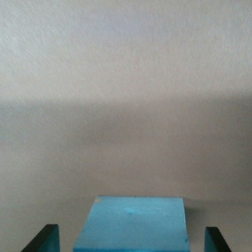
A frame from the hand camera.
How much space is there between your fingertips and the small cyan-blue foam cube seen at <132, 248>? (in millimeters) approx. 41mm
